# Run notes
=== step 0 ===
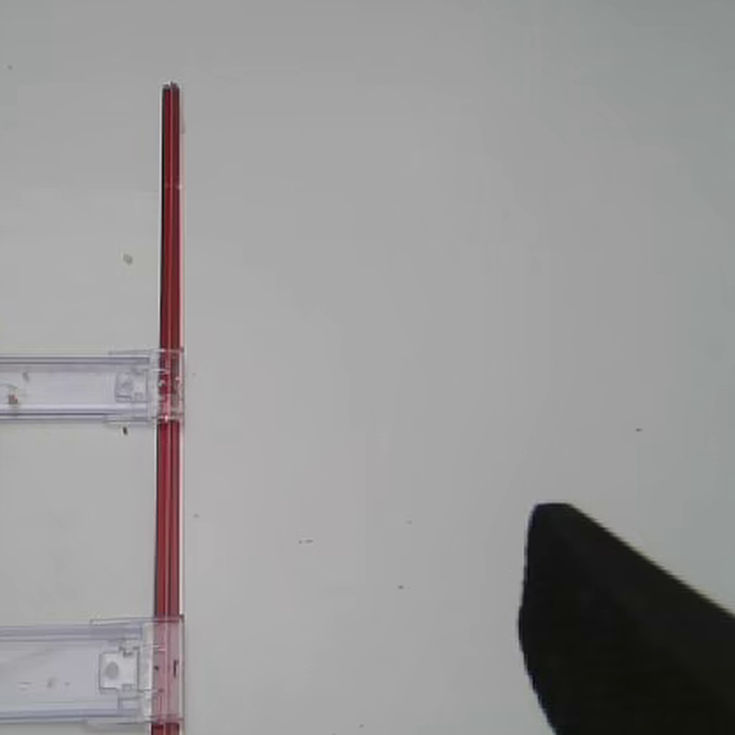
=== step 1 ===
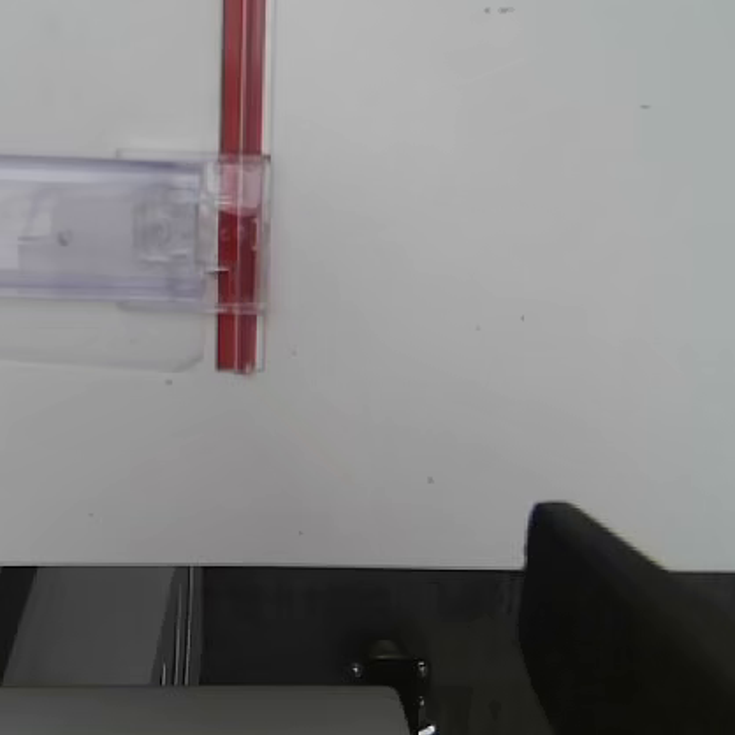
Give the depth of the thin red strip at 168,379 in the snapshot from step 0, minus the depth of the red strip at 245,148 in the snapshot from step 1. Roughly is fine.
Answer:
21 cm
